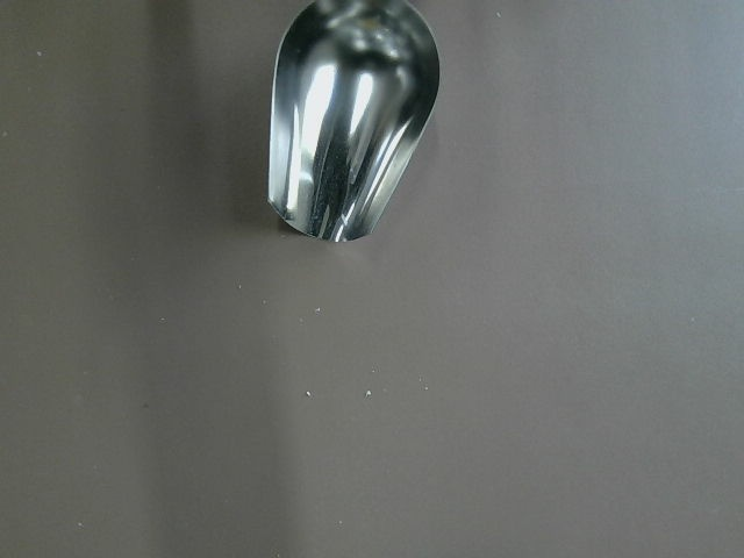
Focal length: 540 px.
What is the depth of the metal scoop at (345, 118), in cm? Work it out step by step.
Real span ≈ 9.1 cm
Edge pixels: (272, 114), (425, 124)
Span in pixels = √((425 - 272)² + (124 - 114)²) = 153 px
Distance from the camera = focal length · real span / span in pixels = 540 · 9.1 / 153 = 32.1 cm
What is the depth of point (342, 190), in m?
0.334
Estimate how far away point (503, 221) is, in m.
0.355
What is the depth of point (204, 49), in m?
0.350
